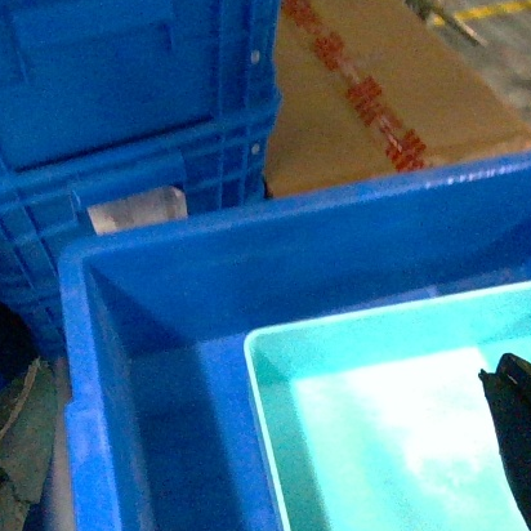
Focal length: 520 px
How far is the big royal-blue plastic crate at [186, 494] from the end of the gripper fingers? No need to be exact.
Answer:
I'd put it at 370 mm.
